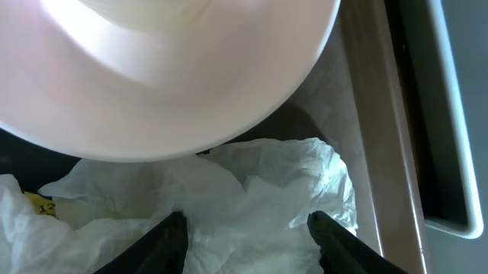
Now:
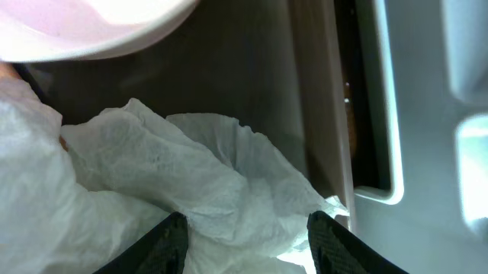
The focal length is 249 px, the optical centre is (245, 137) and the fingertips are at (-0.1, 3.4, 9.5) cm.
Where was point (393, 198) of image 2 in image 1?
[471, 234]
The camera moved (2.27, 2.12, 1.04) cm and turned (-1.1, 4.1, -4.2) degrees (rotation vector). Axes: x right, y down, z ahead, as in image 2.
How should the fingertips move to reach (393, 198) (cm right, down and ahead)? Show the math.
Same point in image 1: (471, 234)
Lens distortion: small
Without the rotation = (471, 234) rotated by (1.1, -4.1, 4.2) degrees = (432, 238)
Disparity in y = 238 - 198 = 40 px
Pixels from centre = 238 - 137 = 101 px
Depth = (focal length * move down - pixels from centre * move ahead) / disparity = (249 * 2.12 - 101 * 1.04) / 40 = (527.88 - 105.04) / 40 = 422.84 / 40 = 10.6 cm
Right of the camera = (x - centre x) * depth / focal length = (393 - 245) * 10.6 / 249 = 6.3 cm
Down from the camera = (y - centre y) * depth / focal length = (198 - 137) * 10.6 / 249 = 2.6 cm
Offset = (right, down, depth) - fingertips = (6.3, 2.6, 10.6) - (-0.1, 3.4, 9.5) = (6.4, -0.8, 1.1) cm
Is that point where the fingertips would close? no
